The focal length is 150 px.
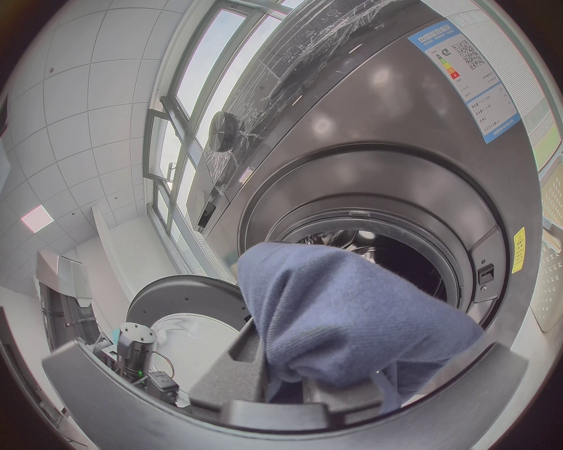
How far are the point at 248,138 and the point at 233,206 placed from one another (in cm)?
11.6

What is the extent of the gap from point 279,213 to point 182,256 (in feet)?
12.877

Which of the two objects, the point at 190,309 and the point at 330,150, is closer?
the point at 330,150

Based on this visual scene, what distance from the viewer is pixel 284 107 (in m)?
0.133

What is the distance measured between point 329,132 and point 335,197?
68mm

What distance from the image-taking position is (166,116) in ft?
4.584

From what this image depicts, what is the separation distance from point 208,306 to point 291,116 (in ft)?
1.200

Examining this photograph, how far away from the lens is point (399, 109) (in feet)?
0.278

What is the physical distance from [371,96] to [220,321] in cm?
43.0

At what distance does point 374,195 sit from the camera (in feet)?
0.447

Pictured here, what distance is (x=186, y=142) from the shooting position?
1.387 metres

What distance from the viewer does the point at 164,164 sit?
2.087 m

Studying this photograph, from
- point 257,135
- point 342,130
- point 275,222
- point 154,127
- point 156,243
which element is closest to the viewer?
point 342,130

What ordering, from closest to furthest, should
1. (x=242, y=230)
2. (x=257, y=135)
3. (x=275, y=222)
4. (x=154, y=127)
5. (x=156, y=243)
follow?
(x=257, y=135) → (x=275, y=222) → (x=242, y=230) → (x=154, y=127) → (x=156, y=243)

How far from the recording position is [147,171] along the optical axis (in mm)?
2082

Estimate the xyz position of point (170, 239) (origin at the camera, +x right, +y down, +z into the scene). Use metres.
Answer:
(-2.734, 0.371, 3.223)

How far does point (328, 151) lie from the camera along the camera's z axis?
0.449 ft

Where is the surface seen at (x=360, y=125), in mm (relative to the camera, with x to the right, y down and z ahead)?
(68, -86, 109)

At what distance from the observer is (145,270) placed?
2.576 m

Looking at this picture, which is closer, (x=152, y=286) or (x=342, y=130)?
(x=342, y=130)

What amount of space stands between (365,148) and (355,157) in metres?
0.013

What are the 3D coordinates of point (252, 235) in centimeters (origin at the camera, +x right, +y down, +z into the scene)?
(-5.3, 2.0, 26.7)

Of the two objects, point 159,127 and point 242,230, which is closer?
point 242,230
